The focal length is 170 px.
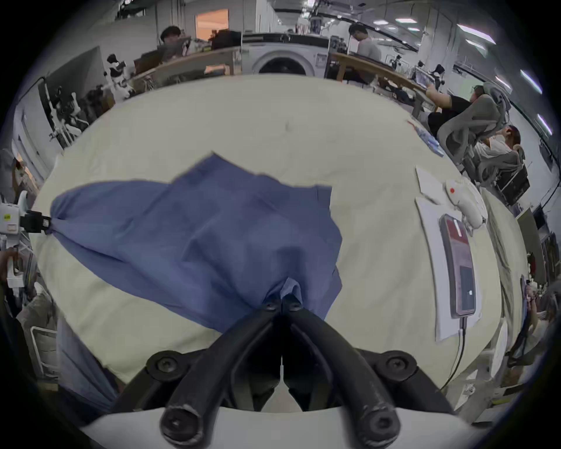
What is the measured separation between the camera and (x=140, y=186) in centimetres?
18.0

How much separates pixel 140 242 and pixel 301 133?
0.298 metres

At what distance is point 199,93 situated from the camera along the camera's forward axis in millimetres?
438

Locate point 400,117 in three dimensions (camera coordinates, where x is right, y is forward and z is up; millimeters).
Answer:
(490, 463, 438)

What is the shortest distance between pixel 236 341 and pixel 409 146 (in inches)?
19.87

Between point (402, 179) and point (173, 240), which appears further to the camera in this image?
point (402, 179)

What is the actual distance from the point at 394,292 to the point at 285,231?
13.2 cm

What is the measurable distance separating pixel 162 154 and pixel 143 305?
0.247m

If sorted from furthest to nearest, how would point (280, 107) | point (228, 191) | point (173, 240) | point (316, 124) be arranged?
point (280, 107) > point (316, 124) > point (228, 191) > point (173, 240)

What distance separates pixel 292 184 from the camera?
0.201 meters

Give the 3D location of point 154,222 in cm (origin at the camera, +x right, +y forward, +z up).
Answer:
(-14.2, 15.3, 0.3)

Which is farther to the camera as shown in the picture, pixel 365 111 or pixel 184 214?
pixel 365 111

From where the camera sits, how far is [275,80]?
0.541 m

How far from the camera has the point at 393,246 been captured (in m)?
0.165

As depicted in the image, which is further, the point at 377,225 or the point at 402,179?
the point at 402,179

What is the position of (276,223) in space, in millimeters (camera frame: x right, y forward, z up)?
(-3, 155, 1)

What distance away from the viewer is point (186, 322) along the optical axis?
0.388 feet

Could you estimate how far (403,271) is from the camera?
0.149m

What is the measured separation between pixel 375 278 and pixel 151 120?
2.047ft

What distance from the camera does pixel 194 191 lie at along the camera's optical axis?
17.8cm

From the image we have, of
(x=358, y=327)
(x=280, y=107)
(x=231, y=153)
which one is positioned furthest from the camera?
(x=280, y=107)

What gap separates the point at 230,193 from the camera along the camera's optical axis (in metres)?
0.175

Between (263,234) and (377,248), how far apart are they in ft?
0.407
